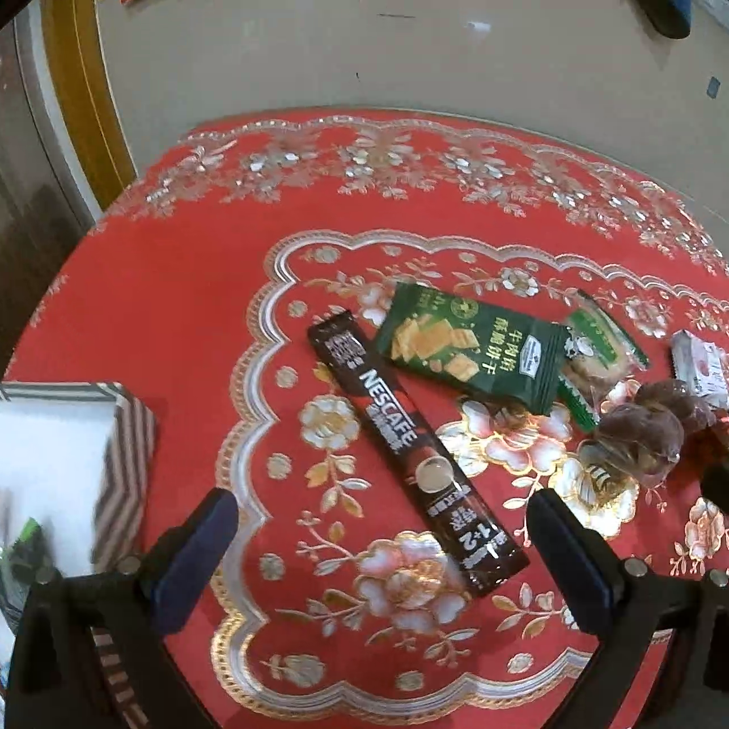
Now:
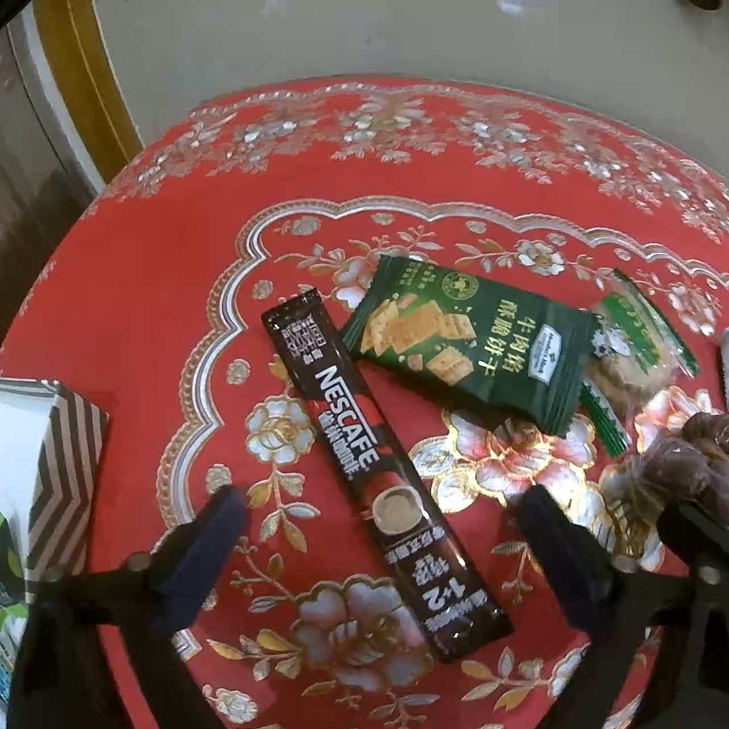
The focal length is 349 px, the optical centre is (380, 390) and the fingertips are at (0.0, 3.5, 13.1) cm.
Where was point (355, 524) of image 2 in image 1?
[401, 489]
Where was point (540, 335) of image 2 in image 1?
[526, 343]
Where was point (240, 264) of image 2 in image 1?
[272, 286]
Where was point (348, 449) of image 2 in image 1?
[392, 432]
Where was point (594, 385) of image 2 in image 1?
[568, 379]
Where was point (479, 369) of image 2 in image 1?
[483, 369]
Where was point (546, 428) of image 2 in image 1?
[535, 410]
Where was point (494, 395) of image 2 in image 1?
[495, 388]
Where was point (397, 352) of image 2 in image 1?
[421, 358]
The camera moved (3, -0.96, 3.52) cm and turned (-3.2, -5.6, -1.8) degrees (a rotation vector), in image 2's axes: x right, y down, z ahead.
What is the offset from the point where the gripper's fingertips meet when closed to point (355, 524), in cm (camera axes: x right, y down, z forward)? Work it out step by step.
Match in image 1: (401, 489)
Lens distortion: small
With the camera's turn undone = (401, 489) rotated by (3.2, 5.6, 1.8) degrees = (432, 470)
Disparity in x = 432 - 355 = 77 px
Pixels from centre = 432 - 380 = 52 px
Depth = (focal length * move right - pixels from centre * move ahead) / disparity = (349 * 3 - 52 * 3.52) / 77 = (1047 - 183.04) / 77 = 863.96 / 77 = 11.2 cm
Right of the camera: about -0.9 cm
Down from the camera: about 4.6 cm
Offset = (right, down, depth) - fingertips = (-0.9, 4.6, 11.2) - (0.0, 3.5, 13.1) = (-0.9, 1.1, -1.9) cm
Between the fingers? yes
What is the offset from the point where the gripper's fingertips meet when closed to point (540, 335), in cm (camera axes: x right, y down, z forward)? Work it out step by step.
Match in image 1: (526, 343)
Lens distortion: significant, but it mostly cancels in the depth
With the camera's turn undone = (526, 343) rotated by (3.2, 5.6, 1.8) degrees = (571, 326)
Disparity in x = 571 - 540 = 31 px
Pixels from centre = 571 - 380 = 191 px
Depth = (focal length * move right - pixels from centre * move ahead) / disparity = (349 * 3 - 191 * 3.52) / 31 = (1047 - 672.32) / 31 = 374.68 / 31 = 12.1 cm
Right of the camera: about 6.0 cm
Down from the camera: about -2.1 cm
Offset = (right, down, depth) - fingertips = (6.0, -2.1, 12.1) - (0.0, 3.5, 13.1) = (6.0, -5.6, -1.0) cm
Between the fingers? no
